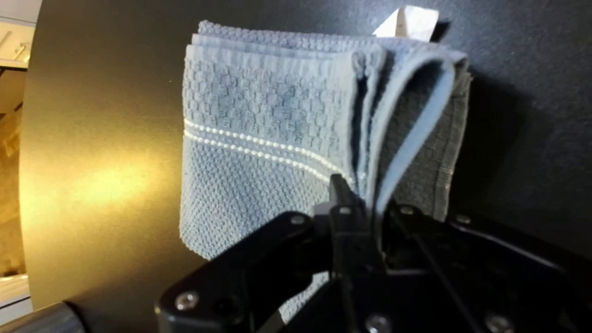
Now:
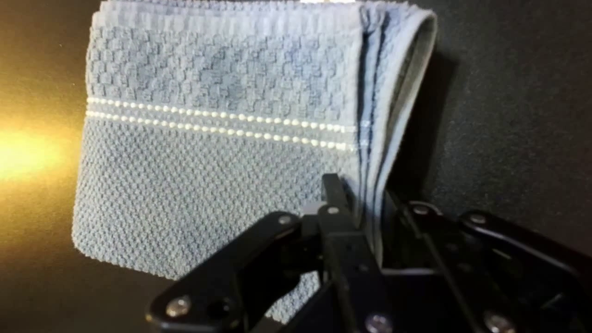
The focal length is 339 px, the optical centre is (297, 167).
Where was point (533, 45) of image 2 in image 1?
out of view
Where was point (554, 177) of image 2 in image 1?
out of view
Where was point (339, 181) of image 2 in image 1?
moved
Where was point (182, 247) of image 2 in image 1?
hidden
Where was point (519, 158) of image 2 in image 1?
out of view
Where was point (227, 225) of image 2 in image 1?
hidden
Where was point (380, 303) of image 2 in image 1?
on the gripper
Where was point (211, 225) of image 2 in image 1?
hidden
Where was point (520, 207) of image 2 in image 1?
out of view
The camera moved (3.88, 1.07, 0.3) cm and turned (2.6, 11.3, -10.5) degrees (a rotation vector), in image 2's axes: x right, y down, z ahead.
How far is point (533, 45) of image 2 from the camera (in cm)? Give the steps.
In image 1: out of view, so can't triangulate
Depth by eye ≈ 16.4 cm
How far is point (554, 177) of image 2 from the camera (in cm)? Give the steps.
In image 1: out of view, so can't triangulate
Depth by eye ≈ 16.2 cm
